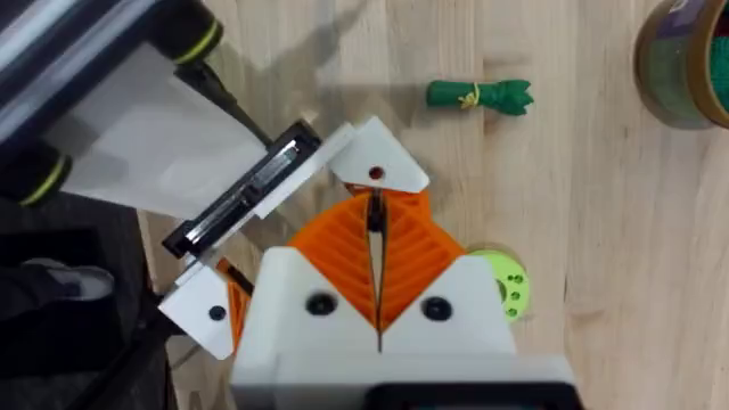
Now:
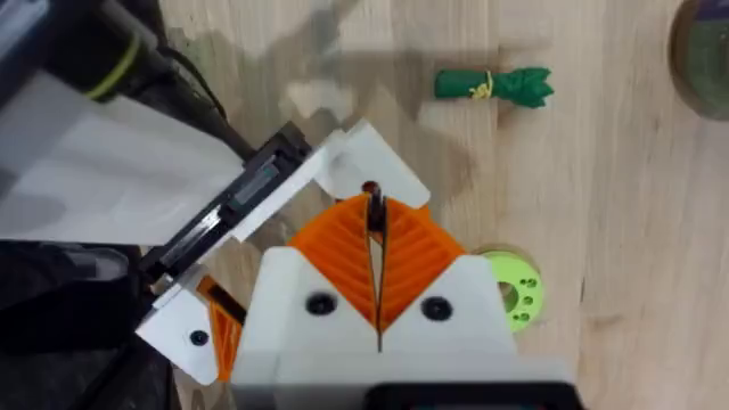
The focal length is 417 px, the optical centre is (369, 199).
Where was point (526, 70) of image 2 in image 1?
[509, 81]
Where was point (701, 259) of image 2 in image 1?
[672, 256]
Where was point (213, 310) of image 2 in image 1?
[231, 288]
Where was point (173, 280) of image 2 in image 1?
[194, 259]
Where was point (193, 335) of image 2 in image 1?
[212, 310]
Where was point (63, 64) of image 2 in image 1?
[164, 37]
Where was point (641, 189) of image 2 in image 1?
[615, 191]
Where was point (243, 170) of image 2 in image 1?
[266, 153]
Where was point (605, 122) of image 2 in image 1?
[581, 130]
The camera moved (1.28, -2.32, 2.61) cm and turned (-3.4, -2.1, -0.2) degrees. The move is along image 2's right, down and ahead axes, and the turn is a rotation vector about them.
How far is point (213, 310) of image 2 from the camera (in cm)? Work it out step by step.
Same point in image 1: (231, 288)
Lens distortion: small
Without the rotation = (231, 288) rotated by (3.4, 2.1, 0.2) degrees = (249, 261)
Shift in y = 261 − 310 = -49 px
Pixels from centre = 261 − 199 = 62 px
Depth = (focal length × move down − pixels from centre × move ahead) / shift = (417 × (-2.32) − 62 × 2.61) / (-49) = (-967.44 − 161.82) / (-49) = -1129.26 / (-49) = 23.0 cm
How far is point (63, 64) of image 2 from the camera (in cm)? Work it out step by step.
Same point in image 1: (164, 37)
Lens distortion: small
Without the rotation = (164, 37) rotated by (3.4, 2.1, 0.2) degrees = (178, 10)
Shift in x = 178 − 63 = 115 px
Pixels from centre = 178 − 369 = -191 px
Depth = (focal length × move right − pixels from centre × move ahead) / shift = (417 × 1.28 − (-191) × 2.61) / 115 = (533.76 − (-498.51)) / 115 = 1032.27 / 115 = 9.0 cm
